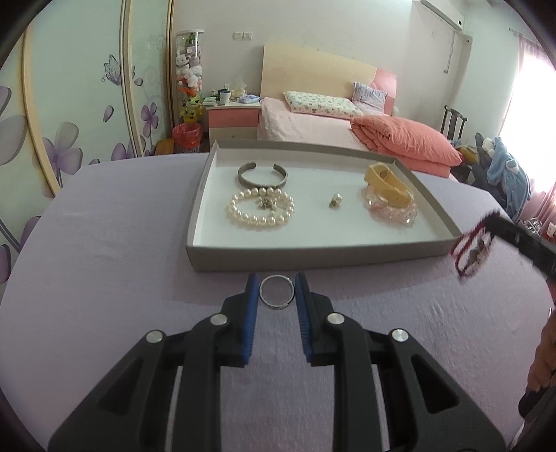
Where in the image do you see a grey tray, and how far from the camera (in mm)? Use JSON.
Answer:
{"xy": [313, 256], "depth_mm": 177}

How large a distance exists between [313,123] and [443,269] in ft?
4.649

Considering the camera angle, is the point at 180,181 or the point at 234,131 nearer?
the point at 180,181

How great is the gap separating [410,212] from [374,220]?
2.52 inches

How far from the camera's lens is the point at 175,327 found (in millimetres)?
141

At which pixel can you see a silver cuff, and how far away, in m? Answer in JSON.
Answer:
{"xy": [262, 174], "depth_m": 0.297}

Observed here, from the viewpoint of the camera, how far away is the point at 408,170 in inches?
12.50

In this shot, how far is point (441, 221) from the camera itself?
246mm

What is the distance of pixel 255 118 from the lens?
166.5 centimetres

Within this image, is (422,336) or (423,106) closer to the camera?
(422,336)

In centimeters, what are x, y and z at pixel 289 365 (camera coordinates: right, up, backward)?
(0.9, -10.1, -13.2)

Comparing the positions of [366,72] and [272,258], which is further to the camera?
[366,72]

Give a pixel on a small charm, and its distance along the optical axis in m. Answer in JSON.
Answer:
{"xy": [335, 201], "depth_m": 0.262}

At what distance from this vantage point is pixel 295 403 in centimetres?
11.1

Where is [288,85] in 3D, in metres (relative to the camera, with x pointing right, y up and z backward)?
(0.109, 1.342, -1.710)

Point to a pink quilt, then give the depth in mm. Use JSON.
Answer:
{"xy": [403, 143], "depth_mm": 991}

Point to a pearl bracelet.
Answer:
(261, 210)

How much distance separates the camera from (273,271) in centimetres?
18.8

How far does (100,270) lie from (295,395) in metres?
0.212

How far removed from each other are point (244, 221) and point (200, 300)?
3.76 inches

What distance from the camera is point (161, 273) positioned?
172 mm

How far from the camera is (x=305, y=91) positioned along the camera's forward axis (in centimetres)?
177.4

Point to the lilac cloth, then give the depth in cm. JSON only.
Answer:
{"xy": [104, 261], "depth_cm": 16.8}
